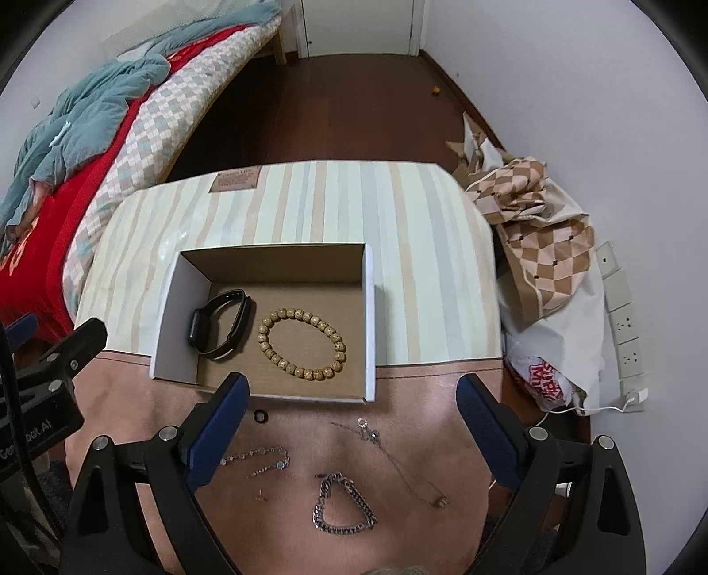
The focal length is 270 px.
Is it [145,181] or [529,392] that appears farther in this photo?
[529,392]

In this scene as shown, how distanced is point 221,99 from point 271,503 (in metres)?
1.933

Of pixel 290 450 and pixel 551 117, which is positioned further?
pixel 551 117

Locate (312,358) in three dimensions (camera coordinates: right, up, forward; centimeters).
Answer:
(-3.7, -5.4, 24.7)

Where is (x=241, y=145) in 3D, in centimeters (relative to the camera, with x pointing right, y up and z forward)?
(-50.2, 70.1, 101.5)

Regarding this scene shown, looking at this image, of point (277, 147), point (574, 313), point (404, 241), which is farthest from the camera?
point (277, 147)

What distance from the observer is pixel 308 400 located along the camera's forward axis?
0.553 feet

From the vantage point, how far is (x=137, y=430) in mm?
215

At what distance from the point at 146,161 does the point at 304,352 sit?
0.529m

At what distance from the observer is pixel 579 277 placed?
1.520 ft

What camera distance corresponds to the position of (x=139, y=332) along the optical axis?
0.843 feet

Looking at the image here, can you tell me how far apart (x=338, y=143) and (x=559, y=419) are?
1262 millimetres

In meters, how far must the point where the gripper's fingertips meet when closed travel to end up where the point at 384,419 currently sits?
0.124

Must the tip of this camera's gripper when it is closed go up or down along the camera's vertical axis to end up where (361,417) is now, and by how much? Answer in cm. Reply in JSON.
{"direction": "down", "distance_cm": 6.8}

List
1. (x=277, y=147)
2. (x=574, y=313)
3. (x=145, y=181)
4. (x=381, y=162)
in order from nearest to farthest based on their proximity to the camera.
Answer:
(x=381, y=162)
(x=145, y=181)
(x=574, y=313)
(x=277, y=147)

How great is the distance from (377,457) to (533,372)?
0.508 m

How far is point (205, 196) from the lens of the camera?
0.325 meters

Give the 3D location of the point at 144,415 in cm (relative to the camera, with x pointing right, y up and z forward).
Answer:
(-23.7, -13.1, 22.2)

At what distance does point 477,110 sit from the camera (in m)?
1.007

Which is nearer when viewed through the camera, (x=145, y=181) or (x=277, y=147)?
(x=145, y=181)

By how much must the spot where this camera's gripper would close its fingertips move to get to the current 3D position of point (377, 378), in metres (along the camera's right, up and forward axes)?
(0.021, -0.034, 0.112)

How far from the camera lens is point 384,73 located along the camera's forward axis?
1.283m

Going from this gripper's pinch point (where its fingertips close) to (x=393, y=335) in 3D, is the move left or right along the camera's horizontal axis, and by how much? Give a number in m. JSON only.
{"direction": "right", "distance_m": 0.037}

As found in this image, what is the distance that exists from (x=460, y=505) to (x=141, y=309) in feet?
1.377

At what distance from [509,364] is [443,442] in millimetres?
508

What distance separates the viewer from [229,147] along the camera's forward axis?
1014 mm

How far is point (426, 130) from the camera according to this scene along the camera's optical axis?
1033 mm
